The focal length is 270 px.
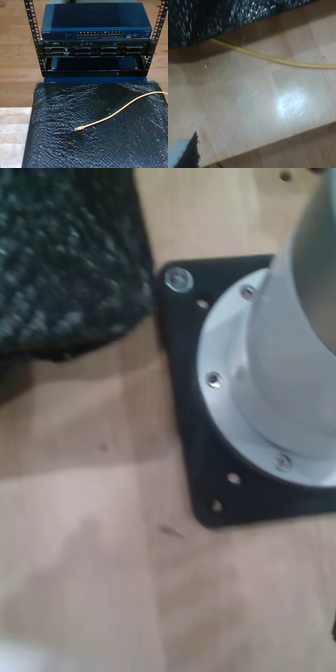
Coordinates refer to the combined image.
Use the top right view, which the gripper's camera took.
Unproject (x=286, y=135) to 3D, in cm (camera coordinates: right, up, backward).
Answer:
(5.3, -7.9, -40.8)

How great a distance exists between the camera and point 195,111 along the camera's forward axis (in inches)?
16.72

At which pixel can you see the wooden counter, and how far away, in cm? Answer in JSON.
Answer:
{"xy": [262, 106], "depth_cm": 42.0}

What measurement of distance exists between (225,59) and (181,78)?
75 millimetres

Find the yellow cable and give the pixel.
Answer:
(313, 66)

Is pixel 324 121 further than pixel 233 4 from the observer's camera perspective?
Yes

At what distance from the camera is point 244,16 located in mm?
364

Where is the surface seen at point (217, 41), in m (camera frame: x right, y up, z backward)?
(-0.056, 0.069, -0.438)

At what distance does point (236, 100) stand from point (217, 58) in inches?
2.98

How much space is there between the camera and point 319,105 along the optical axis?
41.2 cm

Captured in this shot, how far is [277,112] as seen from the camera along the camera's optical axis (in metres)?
0.42

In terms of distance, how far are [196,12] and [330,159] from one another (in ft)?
3.15

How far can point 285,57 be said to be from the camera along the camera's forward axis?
0.43m

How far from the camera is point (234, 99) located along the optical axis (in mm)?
425

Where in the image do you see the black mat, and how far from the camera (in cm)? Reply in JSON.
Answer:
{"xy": [196, 6], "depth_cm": 37.1}

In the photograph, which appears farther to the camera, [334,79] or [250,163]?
[250,163]

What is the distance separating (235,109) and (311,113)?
0.12 metres

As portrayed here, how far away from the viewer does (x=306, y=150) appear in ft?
3.74

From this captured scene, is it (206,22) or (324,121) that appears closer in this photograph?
(206,22)

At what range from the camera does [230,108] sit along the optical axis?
16.65 inches
